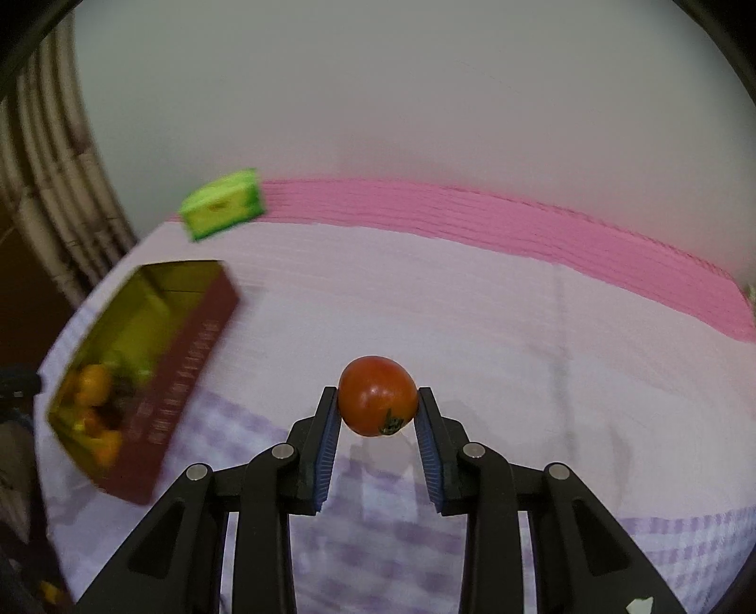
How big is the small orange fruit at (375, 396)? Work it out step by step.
Real span ~ 3.1 cm
Edge pixels: (337, 396), (417, 396)
Span in the image = 417 - 337 = 80 px
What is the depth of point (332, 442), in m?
0.097
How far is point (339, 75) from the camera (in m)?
0.317
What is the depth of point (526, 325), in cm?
21.9
